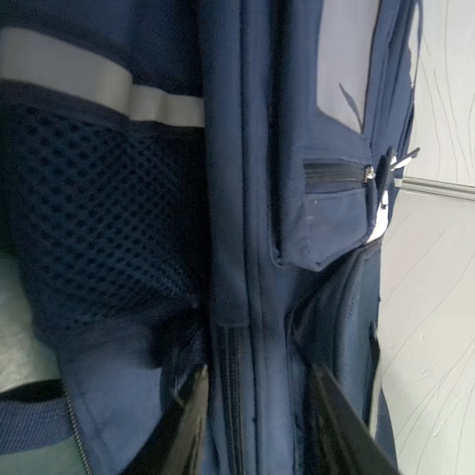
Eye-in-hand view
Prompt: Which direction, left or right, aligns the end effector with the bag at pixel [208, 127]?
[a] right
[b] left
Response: b

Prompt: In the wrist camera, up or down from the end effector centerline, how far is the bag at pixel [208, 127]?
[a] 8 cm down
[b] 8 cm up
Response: b

